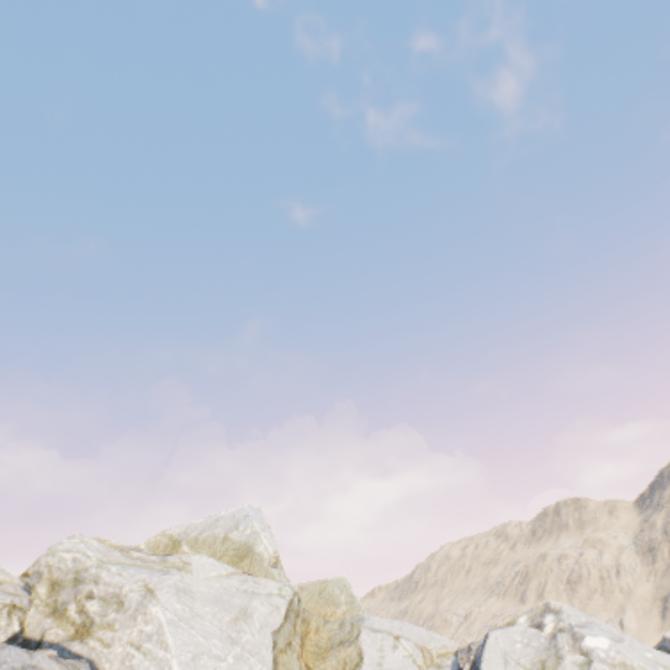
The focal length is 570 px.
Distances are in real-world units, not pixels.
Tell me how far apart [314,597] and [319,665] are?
6.84 metres

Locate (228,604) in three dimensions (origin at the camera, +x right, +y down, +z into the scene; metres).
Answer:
(-2.73, 7.13, 14.81)

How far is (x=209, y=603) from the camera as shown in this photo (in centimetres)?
1454

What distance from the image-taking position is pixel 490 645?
14473 mm

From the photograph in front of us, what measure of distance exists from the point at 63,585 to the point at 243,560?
16.2 ft

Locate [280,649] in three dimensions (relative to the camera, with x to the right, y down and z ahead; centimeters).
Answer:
(-138, 830, 1472)

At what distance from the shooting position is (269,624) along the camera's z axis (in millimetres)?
14808

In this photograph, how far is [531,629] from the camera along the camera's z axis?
14.6 m

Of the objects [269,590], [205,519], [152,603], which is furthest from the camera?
[205,519]

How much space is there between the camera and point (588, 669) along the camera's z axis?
1259 cm

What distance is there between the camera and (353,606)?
22116mm

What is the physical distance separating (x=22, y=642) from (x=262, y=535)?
270 inches

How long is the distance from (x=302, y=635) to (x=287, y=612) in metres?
0.89

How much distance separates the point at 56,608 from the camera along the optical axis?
14609 millimetres

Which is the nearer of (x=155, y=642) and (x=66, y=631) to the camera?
(x=155, y=642)

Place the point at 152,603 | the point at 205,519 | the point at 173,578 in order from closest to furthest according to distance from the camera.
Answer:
the point at 152,603 < the point at 173,578 < the point at 205,519

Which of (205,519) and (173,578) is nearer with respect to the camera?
(173,578)

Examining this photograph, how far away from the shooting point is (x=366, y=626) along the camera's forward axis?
1643 centimetres

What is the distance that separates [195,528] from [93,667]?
236 inches

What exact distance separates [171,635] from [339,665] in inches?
199

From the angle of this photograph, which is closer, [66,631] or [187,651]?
[187,651]

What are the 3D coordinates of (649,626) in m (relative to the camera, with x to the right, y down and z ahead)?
(37.67, 35.02, 64.96)

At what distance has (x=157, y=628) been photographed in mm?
13113
